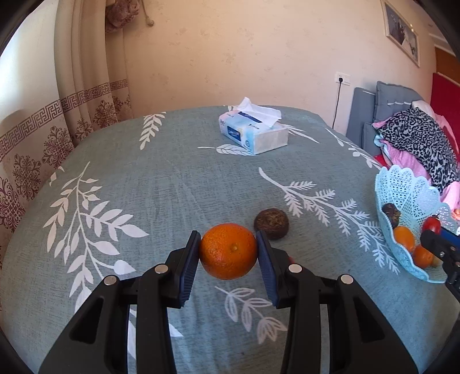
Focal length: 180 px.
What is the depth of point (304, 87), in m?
1.028
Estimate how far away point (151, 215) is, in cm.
21.6
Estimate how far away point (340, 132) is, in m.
1.312
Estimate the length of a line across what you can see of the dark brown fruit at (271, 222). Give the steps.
Actual span ≈ 4.0 cm
Opposite edges: (258, 213), (287, 233)
Span in pixels = √((287 - 258)² + (233 - 213)²) = 35 px
